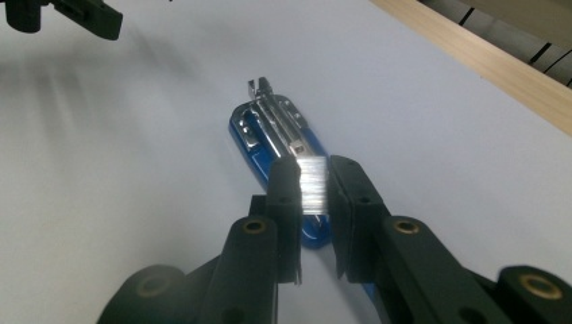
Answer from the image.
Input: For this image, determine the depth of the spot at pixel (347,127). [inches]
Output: around 10.1 in
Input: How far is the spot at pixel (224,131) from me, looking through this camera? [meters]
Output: around 0.252 m
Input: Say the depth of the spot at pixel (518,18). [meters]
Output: around 1.137 m
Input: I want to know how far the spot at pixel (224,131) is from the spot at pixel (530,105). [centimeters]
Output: around 31.3 cm
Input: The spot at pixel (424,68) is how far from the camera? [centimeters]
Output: around 30.8 cm
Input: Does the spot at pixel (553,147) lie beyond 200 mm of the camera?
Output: yep
